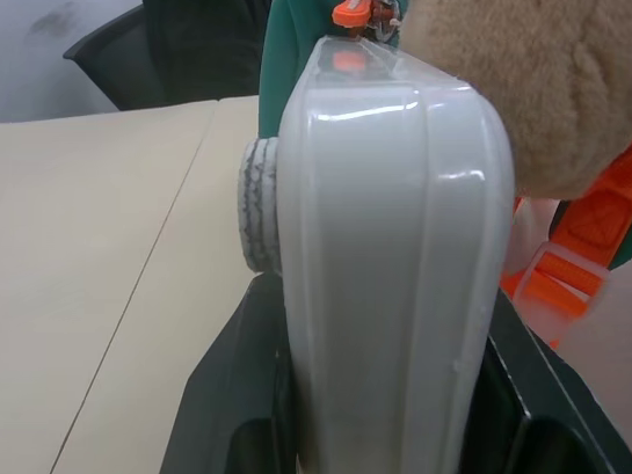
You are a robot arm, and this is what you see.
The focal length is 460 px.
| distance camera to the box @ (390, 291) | 5.6 centimetres |
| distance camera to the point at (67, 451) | 29.0 centimetres |
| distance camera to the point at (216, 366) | 6.1 centimetres |
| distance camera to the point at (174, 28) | 83.2 centimetres |
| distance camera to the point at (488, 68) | 9.6 centimetres |
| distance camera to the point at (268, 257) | 6.6 centimetres |
